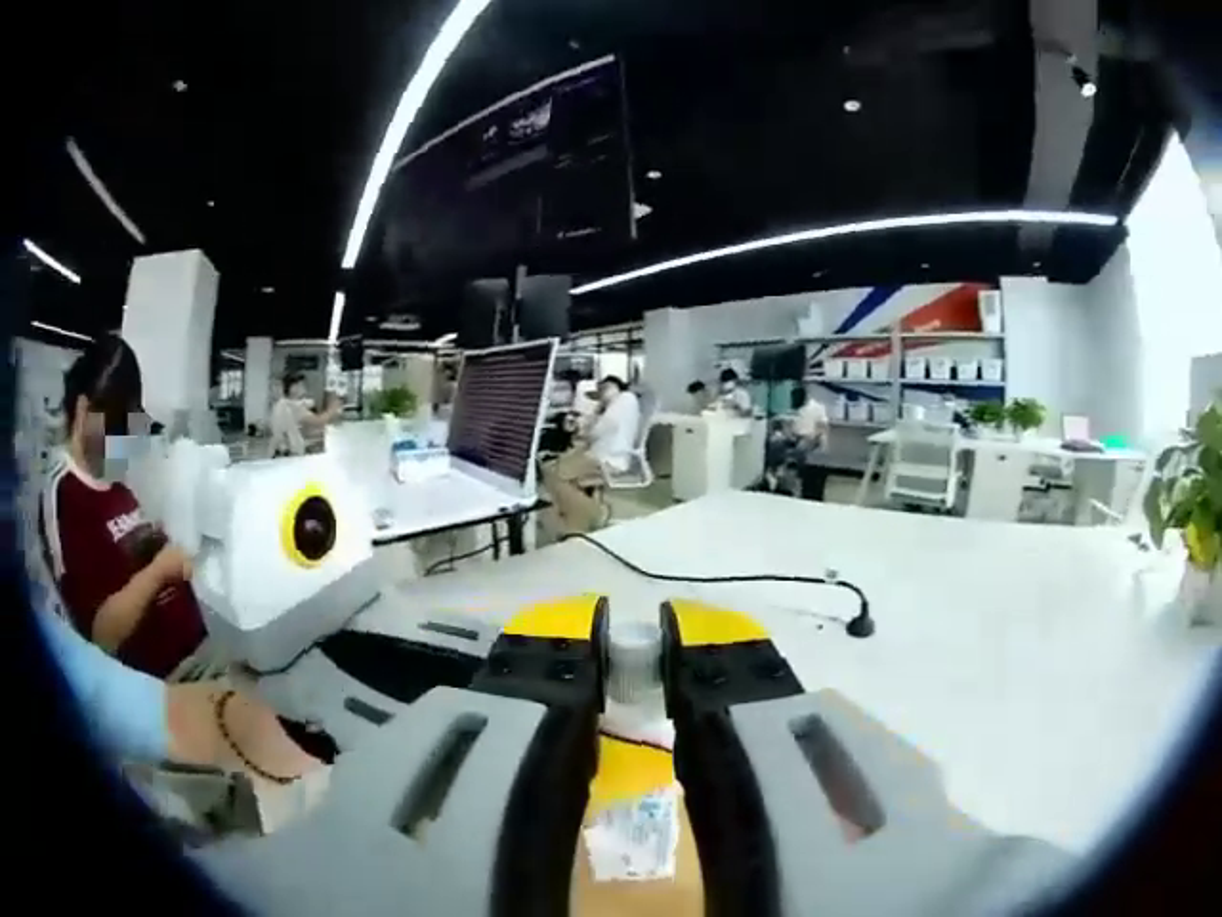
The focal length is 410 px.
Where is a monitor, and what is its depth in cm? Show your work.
Position in the image: (503, 381)
Edges: (486, 468), (511, 346)
Apparent size = √((511 − 486)² + (468 − 346)²) = 125 px
Real size ≈ 22.0 cm
Depth = focal length × real size ÷ apparent size = 410 × 22.0 ÷ 125 = 72.2 cm
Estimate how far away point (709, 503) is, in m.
1.015
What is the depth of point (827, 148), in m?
2.212
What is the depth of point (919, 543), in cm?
61.8
